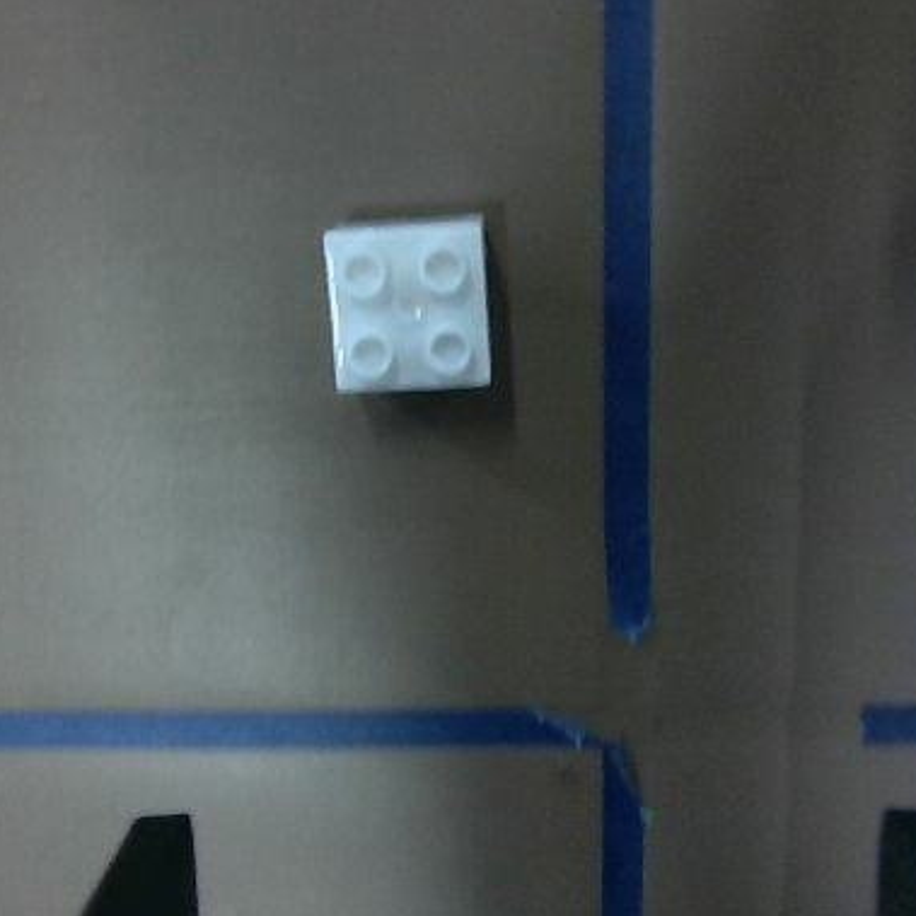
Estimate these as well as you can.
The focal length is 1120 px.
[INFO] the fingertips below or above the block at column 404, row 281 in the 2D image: below
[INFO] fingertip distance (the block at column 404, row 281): 0.116 meters
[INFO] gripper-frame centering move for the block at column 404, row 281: 0.023 meters to the left, 0.079 meters up
